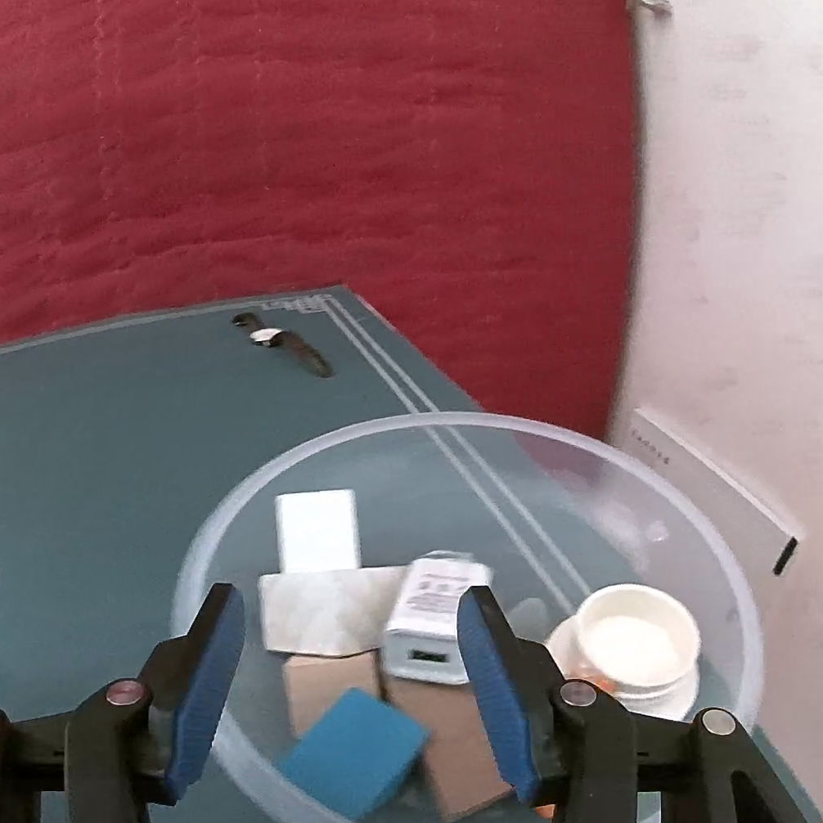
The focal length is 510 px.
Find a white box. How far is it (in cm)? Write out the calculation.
Location: (318, 531)
Edge pixels: (277, 535), (357, 528)
Apparent span = sqrt((357 - 277)**2 + (535 - 528)**2) = 80 px
Physical span ~ 3.2 cm
Distance from the camera = focal length * physical span / apparent span = 510 * 3.2 / 80 = 20.4 cm
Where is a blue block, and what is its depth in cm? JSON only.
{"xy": [355, 752], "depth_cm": 13.1}
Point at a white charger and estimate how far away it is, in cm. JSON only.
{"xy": [429, 613], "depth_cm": 15.4}
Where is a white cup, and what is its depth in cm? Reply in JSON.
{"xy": [641, 637], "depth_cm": 16.0}
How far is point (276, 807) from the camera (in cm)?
10.5
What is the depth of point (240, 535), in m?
0.203
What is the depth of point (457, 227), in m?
0.630
